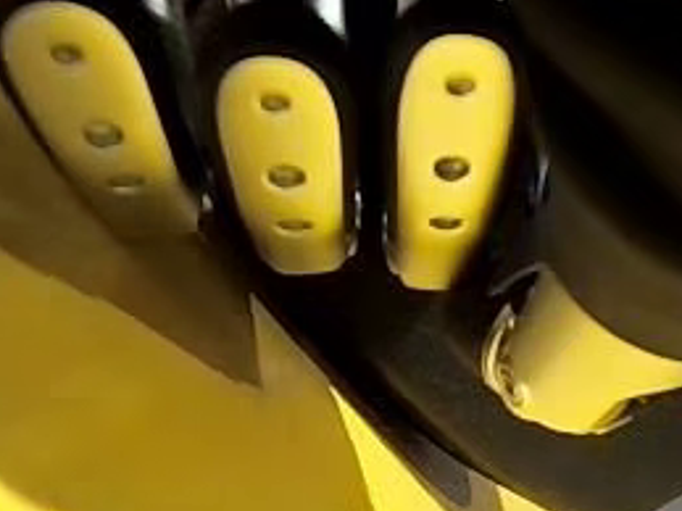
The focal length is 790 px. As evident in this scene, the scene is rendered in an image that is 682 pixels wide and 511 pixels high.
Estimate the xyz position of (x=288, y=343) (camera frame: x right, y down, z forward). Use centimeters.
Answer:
(-0.9, 1.5, 13.4)

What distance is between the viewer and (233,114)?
0.089 metres

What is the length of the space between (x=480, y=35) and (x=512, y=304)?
38 millimetres

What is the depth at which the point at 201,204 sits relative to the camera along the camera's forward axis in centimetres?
10.9

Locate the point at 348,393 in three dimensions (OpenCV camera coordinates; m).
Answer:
(0.001, 0.026, 0.146)

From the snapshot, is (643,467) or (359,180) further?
(643,467)

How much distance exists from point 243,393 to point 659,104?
7.1 centimetres

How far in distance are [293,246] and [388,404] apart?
0.060m

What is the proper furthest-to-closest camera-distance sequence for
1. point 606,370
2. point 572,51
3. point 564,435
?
point 564,435 > point 606,370 > point 572,51

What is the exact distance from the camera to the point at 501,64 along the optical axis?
0.075m

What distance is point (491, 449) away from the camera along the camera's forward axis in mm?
147

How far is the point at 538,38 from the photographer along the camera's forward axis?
6.7cm

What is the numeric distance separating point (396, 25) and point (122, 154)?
0.119 feet

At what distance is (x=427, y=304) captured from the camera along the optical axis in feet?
0.443

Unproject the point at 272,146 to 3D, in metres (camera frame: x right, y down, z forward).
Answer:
(-0.007, -0.011, 0.091)

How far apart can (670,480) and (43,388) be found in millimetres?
121

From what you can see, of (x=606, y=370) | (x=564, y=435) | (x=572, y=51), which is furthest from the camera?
(x=564, y=435)

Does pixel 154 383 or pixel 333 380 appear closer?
pixel 154 383

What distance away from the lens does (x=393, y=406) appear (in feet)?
0.505

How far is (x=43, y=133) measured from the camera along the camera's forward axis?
0.300 feet

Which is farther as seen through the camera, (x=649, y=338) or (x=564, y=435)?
(x=564, y=435)

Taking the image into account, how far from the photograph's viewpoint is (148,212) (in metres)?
0.106
